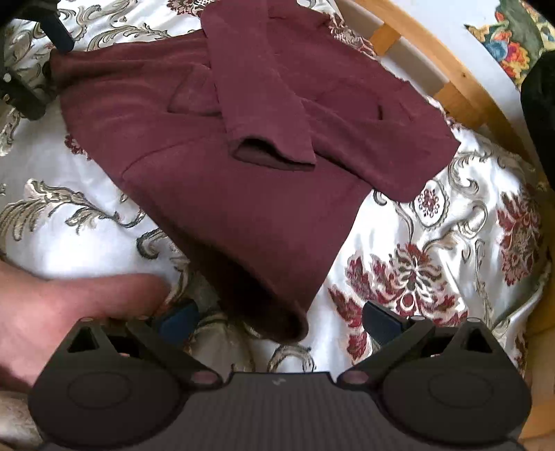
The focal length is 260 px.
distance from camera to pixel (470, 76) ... 0.336 m
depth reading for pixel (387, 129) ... 0.281 m
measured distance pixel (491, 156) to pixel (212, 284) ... 0.485 m
